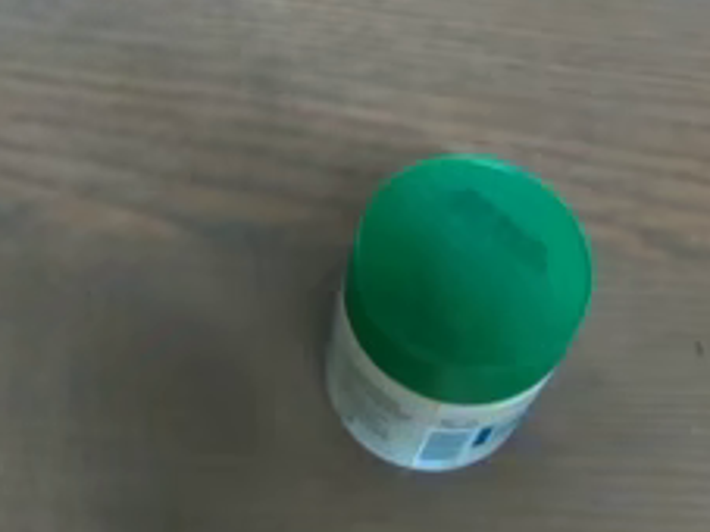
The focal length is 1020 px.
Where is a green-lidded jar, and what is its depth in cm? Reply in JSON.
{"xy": [464, 298], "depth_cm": 26.5}
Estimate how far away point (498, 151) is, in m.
0.400
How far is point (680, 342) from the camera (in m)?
0.363
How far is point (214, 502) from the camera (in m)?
0.308
